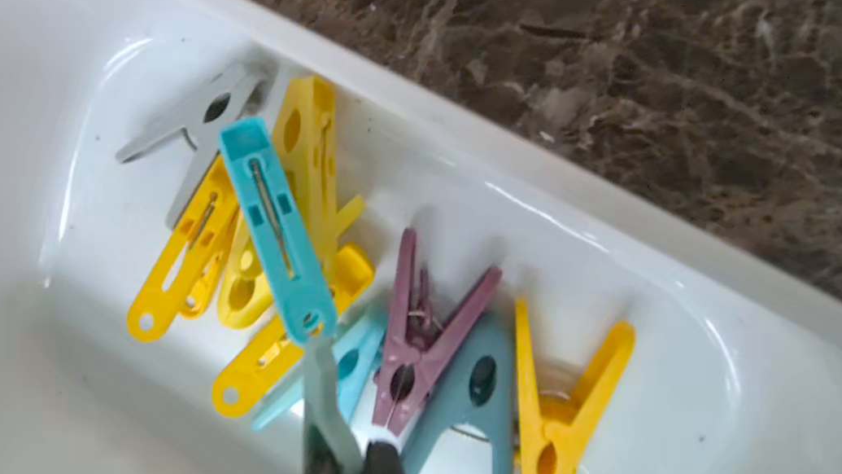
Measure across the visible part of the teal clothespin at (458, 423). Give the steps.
Real span ~ 2.7 cm
Edge pixels: (415, 421), (513, 427)
Span in the image = sqrt((513 - 415)**2 + (427 - 421)**2) = 98 px
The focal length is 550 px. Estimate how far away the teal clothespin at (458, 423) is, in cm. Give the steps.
Depth = focal length * real span / span in the image = 550 * 2.7 / 98 = 15.2 cm
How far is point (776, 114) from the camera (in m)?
0.139
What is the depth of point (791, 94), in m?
0.138
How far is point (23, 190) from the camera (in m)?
0.181
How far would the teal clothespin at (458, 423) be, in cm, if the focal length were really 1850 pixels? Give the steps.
Depth = focal length * real span / span in the image = 1850 * 2.7 / 98 = 51.0 cm
